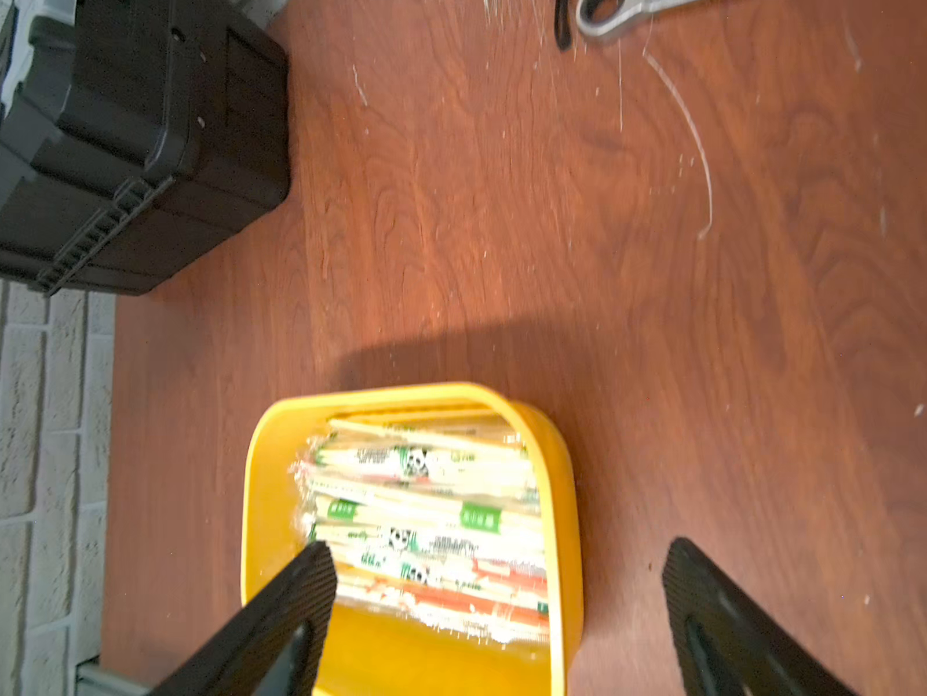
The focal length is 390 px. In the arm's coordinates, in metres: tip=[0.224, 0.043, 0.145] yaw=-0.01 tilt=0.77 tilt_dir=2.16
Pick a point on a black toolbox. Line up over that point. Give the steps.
Black toolbox: at (131, 158)
Spot straight below the gripper: (624, 481)
Gap right in the picture ≈ -0.373 m
Gap up in the picture ≈ 0.226 m
Picture right, in the arm's axes = (cos(yaw), sin(yaw)) = (cos(-0.01), sin(-0.01)) = (1.000, -0.010)
Picture up, in the arm's axes = (-sin(yaw), cos(yaw)) = (0.010, 1.000)
Move = gap right × picture right + gap up × picture up = -0.373 × (1.000, -0.010) + 0.226 × (0.010, 1.000) = (-0.371, 0.230) m
Goal = tip + move = (0.224, 0.043) + (-0.371, 0.230) = (-0.147, 0.273) m
Distance to move = √((-0.371)² + 0.230²) = 0.437 m
Lined up already (within 0.02 m)? 0.437 ≥ 0.02, so no
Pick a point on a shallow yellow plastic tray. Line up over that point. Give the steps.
Shallow yellow plastic tray: at (386, 656)
Spot straight below the gripper: (624, 481)
Gap right in the picture ≈ -0.148 m
Gap up in the picture ≈ -0.109 m
Picture right, in the arm's axes = (cos(yaw), sin(yaw)) = (cos(-0.01), sin(-0.01)) = (1.000, -0.010)
Picture up, in the arm's axes = (-sin(yaw), cos(yaw)) = (0.010, 1.000)
Move = gap right × picture right + gap up × picture up = -0.148 × (1.000, -0.010) + (-0.109) × (0.010, 1.000) = (-0.149, -0.108) m
Goal = tip + move = (0.224, 0.043) + (-0.149, -0.108) = (0.075, -0.065) m
Distance to move = √((-0.149)² + (-0.108)²) = 0.184 m
Lined up already (within 0.02 m)? 0.184 ≥ 0.02, so no
